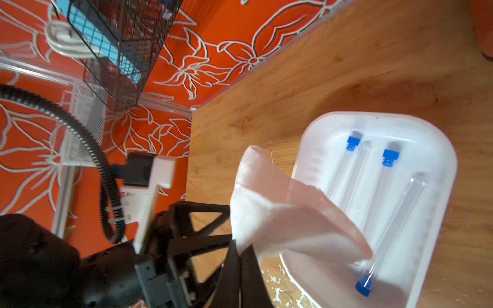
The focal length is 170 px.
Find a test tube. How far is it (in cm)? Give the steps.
Position in the image: (415, 187)
Endpoints: (360, 293), (422, 173)
Size in pixels = √((422 - 360)² + (293 - 173)²) = 135 px
Real size ≈ 16.9 cm
Depth = focal length · real size / size in pixels = 170 · 16.9 / 135 = 21.3 cm
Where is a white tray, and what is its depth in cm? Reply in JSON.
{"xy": [326, 281], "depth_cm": 26.9}
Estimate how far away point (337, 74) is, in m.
0.317
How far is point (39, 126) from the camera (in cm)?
58.8
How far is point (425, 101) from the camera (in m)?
0.220
